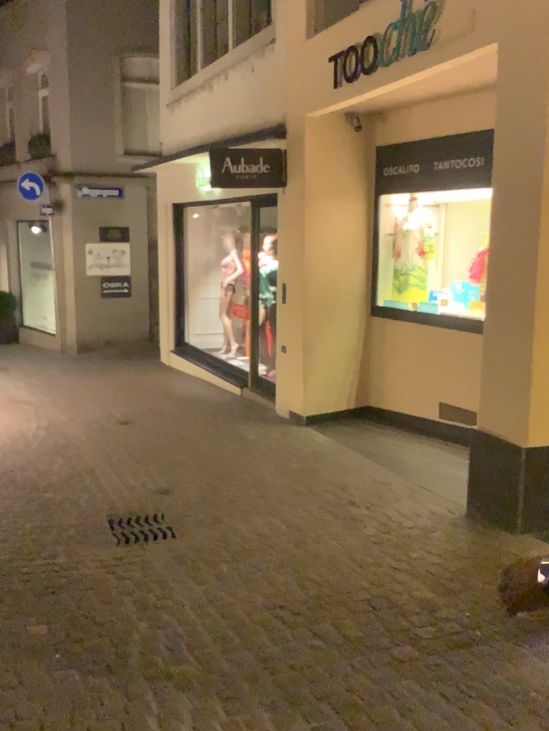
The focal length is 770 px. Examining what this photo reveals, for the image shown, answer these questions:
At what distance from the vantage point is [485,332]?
14.9 ft

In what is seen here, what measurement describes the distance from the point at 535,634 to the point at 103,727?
175 centimetres

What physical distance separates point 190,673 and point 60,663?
0.51 m

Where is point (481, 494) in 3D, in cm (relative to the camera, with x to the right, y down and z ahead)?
(121, 75, 458)

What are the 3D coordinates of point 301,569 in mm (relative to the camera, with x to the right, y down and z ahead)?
(137, 1034, 3934)

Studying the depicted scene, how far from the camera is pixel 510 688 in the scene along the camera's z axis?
2827 mm

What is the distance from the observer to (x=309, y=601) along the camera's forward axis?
3.56 metres

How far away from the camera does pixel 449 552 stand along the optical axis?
412 centimetres

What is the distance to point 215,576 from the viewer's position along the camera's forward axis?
12.7ft

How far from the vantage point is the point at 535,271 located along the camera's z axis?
4.09 meters

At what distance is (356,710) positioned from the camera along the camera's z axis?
107 inches

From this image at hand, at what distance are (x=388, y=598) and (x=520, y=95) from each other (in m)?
2.67

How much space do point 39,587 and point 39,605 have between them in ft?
0.69

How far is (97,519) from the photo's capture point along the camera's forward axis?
15.5ft

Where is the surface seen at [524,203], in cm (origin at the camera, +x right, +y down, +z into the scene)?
(133, -86, 413)

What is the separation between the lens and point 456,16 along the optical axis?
14.8 feet
